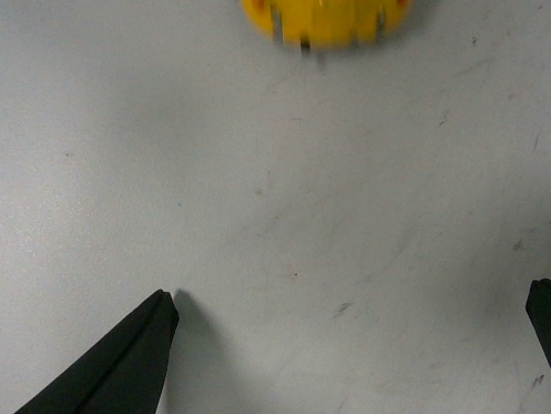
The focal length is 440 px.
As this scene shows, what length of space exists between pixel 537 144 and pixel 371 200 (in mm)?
47

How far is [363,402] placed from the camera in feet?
0.351

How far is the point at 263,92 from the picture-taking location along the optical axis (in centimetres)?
10.7

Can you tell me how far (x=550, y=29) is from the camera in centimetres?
11.5

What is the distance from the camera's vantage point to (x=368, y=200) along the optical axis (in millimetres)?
108

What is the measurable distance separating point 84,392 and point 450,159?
0.093m

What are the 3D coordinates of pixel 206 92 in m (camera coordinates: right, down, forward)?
(-0.017, -0.028, 0.107)

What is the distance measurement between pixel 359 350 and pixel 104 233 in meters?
0.067

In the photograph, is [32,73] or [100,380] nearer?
[100,380]

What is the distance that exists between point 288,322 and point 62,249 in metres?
0.056

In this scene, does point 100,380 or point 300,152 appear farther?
point 300,152

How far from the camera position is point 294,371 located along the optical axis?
0.106 metres

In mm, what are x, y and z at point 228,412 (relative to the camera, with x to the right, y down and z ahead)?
(-11, 48, 105)

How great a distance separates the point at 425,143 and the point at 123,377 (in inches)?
3.35

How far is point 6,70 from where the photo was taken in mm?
108

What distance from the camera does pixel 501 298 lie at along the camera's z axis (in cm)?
10.8

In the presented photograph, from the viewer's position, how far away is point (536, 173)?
0.362 ft

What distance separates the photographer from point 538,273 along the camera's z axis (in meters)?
0.108

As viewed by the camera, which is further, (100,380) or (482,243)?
(482,243)

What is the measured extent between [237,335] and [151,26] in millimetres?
78

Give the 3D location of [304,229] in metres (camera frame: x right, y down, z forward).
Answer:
(0.007, 0.005, 0.107)
